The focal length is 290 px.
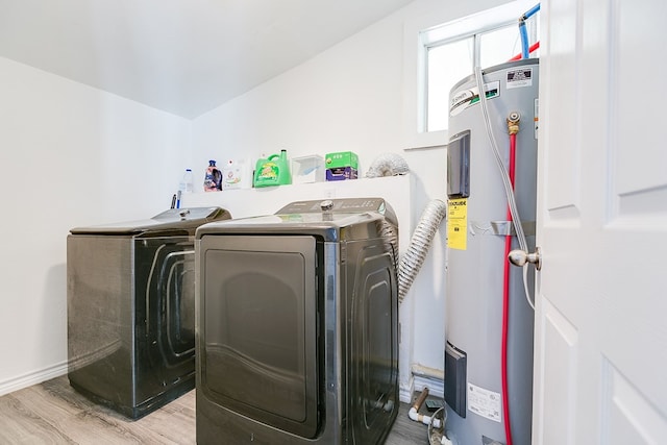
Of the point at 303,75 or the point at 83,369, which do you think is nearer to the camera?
the point at 83,369

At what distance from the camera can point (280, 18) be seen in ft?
6.07

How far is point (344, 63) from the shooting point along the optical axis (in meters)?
2.13

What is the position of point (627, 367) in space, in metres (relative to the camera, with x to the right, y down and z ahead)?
(0.39, 0.19, 0.38)

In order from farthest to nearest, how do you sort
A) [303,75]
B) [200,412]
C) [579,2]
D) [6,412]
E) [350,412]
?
[303,75]
[6,412]
[200,412]
[350,412]
[579,2]

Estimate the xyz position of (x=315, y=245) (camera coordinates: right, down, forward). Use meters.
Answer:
(-0.06, 0.08, 1.00)

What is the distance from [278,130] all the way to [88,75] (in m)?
1.38

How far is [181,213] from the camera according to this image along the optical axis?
2121 millimetres

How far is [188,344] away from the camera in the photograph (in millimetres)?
1795

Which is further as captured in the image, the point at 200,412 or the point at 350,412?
the point at 200,412

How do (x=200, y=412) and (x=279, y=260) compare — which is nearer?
(x=279, y=260)

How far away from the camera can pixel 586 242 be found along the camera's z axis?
0.54m

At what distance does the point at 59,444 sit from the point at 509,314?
6.73 ft

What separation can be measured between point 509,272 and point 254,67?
2.27 meters

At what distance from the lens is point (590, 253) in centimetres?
52

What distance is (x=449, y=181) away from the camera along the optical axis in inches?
50.3

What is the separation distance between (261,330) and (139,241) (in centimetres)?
92

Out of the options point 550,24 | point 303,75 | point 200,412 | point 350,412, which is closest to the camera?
point 550,24

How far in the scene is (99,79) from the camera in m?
2.13

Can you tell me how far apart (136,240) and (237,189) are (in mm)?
1042

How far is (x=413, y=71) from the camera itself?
1857 mm

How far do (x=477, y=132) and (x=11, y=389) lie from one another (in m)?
2.96

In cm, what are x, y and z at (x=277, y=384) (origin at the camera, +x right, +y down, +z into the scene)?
(-20, 59, 105)
